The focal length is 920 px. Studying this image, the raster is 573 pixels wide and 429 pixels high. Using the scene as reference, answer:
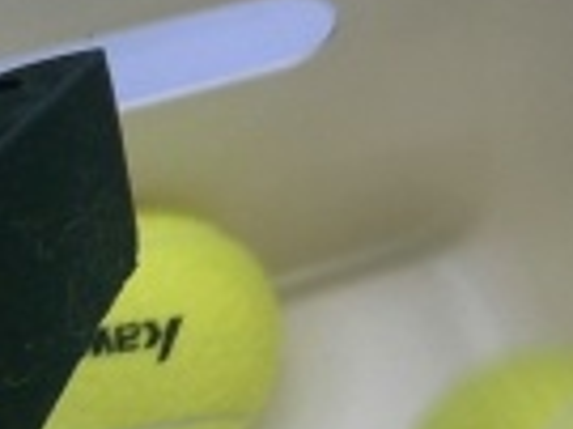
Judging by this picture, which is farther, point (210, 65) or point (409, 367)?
point (210, 65)

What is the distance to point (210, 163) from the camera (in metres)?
0.23

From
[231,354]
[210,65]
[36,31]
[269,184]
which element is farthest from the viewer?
[210,65]

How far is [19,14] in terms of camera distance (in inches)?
7.13

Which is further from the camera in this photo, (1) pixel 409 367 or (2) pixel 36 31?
(1) pixel 409 367

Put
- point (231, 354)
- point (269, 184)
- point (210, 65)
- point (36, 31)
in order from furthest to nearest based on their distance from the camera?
1. point (210, 65)
2. point (269, 184)
3. point (231, 354)
4. point (36, 31)

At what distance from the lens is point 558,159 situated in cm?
21.5

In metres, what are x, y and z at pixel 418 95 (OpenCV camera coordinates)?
(0.033, -0.030, 0.229)

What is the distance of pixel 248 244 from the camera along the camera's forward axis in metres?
0.27

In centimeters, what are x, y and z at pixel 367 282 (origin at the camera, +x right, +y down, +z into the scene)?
(2.5, 2.0, 28.0)

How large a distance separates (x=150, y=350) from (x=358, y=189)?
75 mm

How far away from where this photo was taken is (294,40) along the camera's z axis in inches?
12.20

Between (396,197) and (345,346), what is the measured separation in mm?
46

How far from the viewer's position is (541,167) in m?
0.23

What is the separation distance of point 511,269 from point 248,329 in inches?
3.26

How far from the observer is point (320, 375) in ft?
0.88

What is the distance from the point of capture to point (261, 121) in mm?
227

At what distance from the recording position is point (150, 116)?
0.21m

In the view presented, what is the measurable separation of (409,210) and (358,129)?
0.04 metres

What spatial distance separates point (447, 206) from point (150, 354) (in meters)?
0.10

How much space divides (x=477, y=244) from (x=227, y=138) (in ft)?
0.29

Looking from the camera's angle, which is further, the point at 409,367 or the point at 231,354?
the point at 409,367

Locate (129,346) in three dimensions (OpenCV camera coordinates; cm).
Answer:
(-3.3, 2.9, 21.8)
